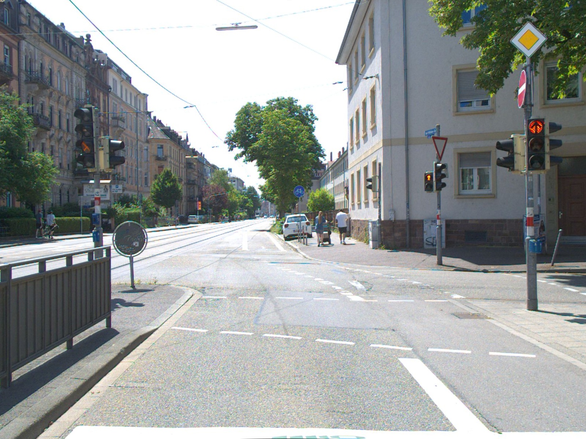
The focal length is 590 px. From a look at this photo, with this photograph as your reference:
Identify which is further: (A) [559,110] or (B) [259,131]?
(B) [259,131]

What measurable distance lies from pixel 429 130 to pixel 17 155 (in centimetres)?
2800

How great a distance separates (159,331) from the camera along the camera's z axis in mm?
7836

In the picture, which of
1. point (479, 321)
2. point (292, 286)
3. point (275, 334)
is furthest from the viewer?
point (292, 286)

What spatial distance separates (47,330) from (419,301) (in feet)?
23.6

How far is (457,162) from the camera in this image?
22442 millimetres

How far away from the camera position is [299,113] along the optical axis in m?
62.8

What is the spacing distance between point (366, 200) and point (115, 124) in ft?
184

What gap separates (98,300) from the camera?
23.3ft

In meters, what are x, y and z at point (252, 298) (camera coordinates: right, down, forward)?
(-0.76, 1.38, 10.90)

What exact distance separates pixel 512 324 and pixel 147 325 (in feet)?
17.2

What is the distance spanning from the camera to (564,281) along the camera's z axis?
13006 millimetres

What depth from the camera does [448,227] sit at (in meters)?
22.6

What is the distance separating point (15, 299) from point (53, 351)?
3.45 feet

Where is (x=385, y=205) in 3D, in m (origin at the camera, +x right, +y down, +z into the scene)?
(3.62, -0.52, 23.33)

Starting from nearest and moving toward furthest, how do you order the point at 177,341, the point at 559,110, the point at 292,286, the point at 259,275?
the point at 177,341 → the point at 292,286 → the point at 259,275 → the point at 559,110

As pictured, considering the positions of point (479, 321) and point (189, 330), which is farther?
point (479, 321)

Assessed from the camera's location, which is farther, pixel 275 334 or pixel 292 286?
pixel 292 286

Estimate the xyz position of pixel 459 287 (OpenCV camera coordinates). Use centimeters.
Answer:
(352, 137, 1256)

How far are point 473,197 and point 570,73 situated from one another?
19.0ft

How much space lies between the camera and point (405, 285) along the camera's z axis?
13006mm

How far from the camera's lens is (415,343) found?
739 cm

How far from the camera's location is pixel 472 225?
22248 mm
